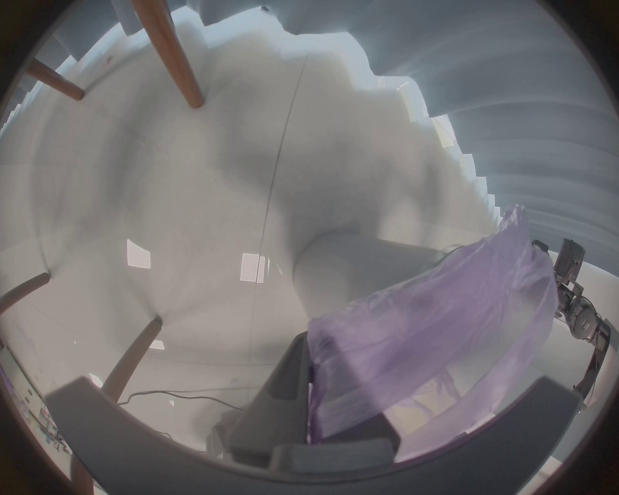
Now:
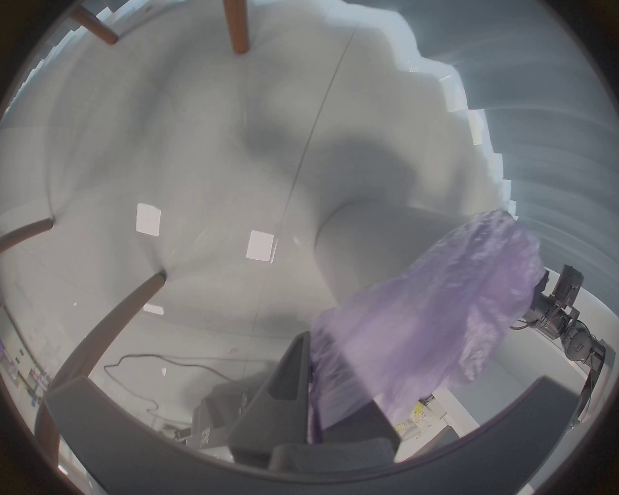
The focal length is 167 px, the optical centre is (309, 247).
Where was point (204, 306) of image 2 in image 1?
[201, 344]
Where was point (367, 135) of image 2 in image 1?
[329, 163]
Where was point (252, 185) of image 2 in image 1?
[226, 231]
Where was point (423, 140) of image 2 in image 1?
[389, 154]
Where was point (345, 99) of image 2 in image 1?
[303, 131]
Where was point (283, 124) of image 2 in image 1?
[246, 168]
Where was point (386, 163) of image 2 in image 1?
[352, 186]
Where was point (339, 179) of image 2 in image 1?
[307, 212]
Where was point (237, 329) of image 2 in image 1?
[234, 360]
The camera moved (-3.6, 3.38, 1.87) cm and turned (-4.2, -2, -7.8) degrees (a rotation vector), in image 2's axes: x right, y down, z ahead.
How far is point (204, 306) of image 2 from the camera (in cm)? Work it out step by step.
Same point in image 1: (201, 344)
Lens distortion: too large to triangulate
Depth by eye ≈ 29.4 cm
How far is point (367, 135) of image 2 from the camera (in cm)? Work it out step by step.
Same point in image 1: (329, 163)
Lens distortion: too large to triangulate
Depth by eye ≈ 26.6 cm
